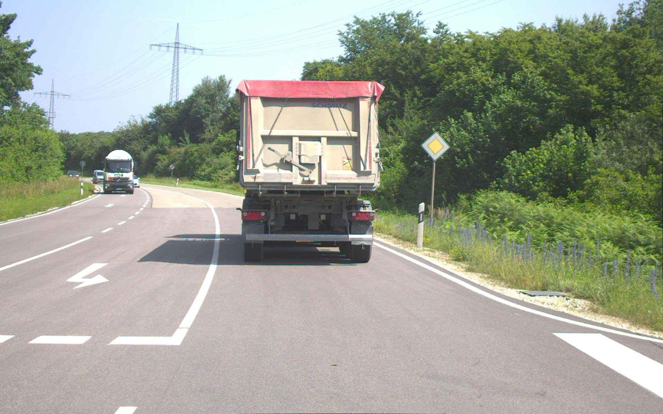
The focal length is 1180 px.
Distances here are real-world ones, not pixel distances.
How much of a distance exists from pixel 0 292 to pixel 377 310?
5388 millimetres

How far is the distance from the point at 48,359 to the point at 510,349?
4359 mm

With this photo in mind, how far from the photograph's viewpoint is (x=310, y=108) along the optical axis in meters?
21.2

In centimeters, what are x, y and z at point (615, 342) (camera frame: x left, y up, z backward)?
(-291, -141, -1204)

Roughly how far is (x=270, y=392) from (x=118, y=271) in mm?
11482

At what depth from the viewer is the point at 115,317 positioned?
13551 mm

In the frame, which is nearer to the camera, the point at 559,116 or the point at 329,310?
the point at 329,310

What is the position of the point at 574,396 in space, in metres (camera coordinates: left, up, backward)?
(-1.84, -1.45, -8.85)

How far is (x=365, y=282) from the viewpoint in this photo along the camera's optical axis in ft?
61.1

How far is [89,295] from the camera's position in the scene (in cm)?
1599

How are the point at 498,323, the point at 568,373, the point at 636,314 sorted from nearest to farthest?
the point at 568,373 < the point at 498,323 < the point at 636,314

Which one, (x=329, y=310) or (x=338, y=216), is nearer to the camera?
(x=329, y=310)

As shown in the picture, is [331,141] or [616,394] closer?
[616,394]

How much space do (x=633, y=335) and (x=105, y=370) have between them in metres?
5.90

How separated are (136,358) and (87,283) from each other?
7.55m

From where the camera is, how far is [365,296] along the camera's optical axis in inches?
645

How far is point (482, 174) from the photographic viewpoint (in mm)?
50122

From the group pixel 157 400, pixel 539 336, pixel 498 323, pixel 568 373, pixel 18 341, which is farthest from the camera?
pixel 498 323

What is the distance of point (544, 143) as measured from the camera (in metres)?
48.2

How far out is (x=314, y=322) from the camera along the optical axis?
1331 centimetres

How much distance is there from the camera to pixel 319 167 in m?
20.8

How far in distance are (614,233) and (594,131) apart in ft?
67.3

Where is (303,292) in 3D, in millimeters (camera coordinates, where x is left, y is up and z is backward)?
(370, -1265, -16854)
